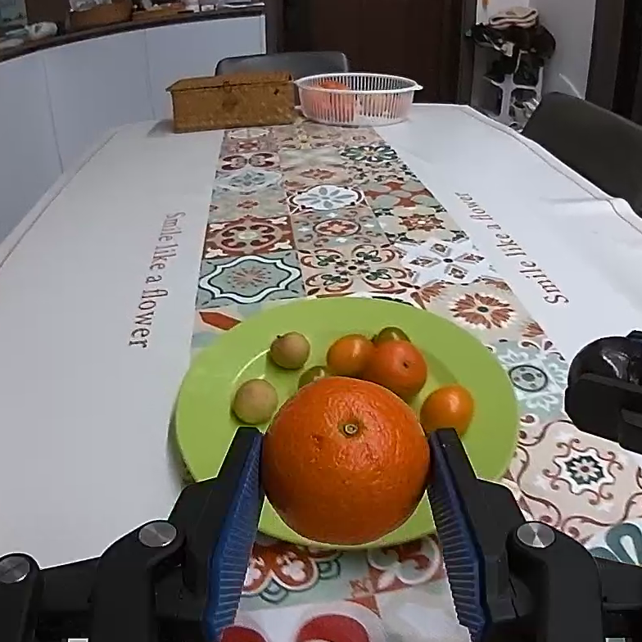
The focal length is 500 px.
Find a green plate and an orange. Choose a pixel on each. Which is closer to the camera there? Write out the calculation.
Green plate: at (239, 356), depth ≈ 35.4 cm
Orange: at (344, 459), depth ≈ 9.4 cm
Compare the depths: 9.4 < 35.4
Closer: orange
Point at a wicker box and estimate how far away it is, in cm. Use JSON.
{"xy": [230, 101], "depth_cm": 93.3}
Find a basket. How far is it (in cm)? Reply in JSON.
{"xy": [358, 97], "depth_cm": 91.6}
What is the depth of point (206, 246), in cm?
53.0
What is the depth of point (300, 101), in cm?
100.2
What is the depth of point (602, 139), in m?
0.734
